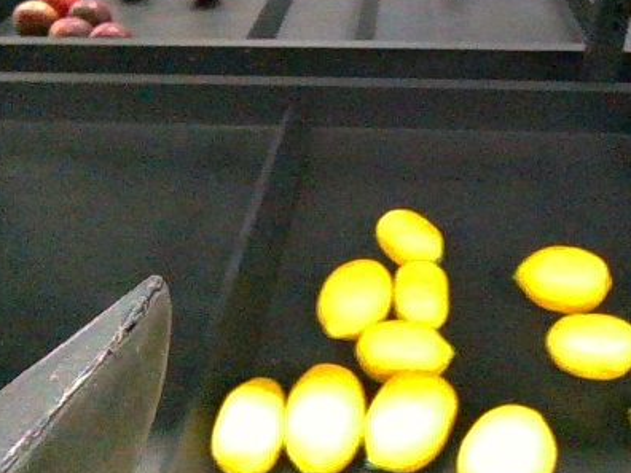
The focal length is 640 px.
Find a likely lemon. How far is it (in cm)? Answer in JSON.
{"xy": [595, 346], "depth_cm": 57.4}
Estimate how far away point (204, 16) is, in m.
1.289
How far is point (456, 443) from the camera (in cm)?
52.9
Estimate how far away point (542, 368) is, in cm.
59.2
